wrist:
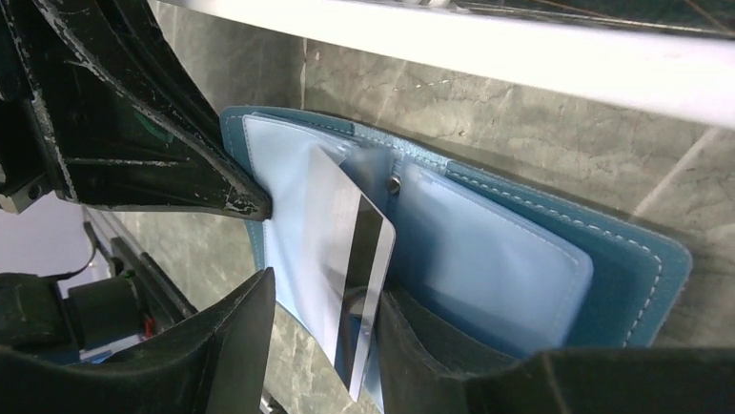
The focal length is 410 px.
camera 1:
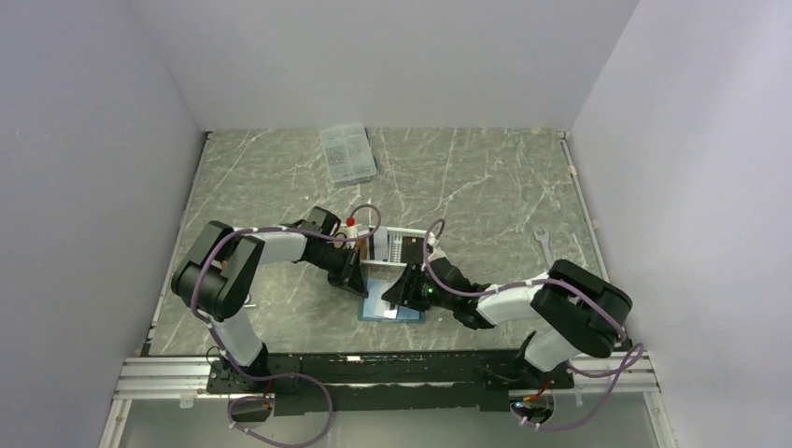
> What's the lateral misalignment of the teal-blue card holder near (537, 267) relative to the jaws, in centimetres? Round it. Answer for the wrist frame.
right by 6 centimeters
